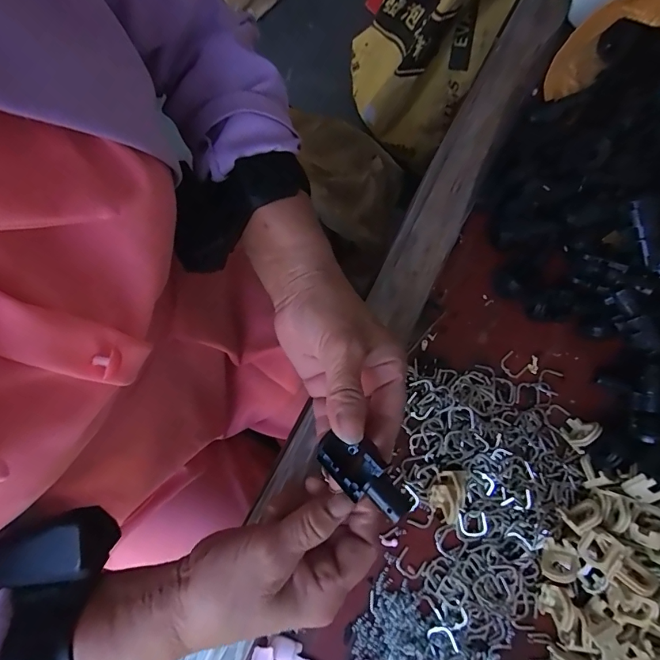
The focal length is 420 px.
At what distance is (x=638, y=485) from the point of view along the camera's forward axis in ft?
0.931

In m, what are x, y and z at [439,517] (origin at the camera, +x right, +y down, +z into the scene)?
(0.079, 0.135, 0.304)

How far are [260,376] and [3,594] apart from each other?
0.784ft

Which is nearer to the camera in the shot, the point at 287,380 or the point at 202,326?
the point at 202,326

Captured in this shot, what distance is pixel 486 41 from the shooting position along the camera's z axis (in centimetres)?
88.5

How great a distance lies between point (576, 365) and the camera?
331mm

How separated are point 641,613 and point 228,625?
0.259m

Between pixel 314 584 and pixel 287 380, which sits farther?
pixel 287 380

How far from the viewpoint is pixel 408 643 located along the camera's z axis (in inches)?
11.10

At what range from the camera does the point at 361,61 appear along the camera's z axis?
111.0 cm

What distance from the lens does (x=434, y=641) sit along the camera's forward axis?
284mm

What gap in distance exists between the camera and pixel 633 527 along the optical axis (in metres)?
0.274

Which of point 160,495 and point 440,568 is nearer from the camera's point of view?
point 440,568

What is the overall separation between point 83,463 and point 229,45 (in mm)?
294

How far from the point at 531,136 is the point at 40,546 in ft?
1.430

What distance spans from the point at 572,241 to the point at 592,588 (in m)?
0.254

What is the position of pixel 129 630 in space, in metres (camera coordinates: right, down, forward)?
(-0.097, 0.146, 0.205)

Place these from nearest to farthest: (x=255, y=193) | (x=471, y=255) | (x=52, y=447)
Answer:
(x=52, y=447) < (x=255, y=193) < (x=471, y=255)

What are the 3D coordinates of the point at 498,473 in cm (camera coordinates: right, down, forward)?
(12.1, 10.3, 30.2)

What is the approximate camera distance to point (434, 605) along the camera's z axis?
0.293 meters

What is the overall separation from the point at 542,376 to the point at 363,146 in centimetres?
60.8

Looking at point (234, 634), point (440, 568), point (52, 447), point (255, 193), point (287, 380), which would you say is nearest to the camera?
point (52, 447)

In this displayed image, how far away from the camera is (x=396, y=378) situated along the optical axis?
239 mm
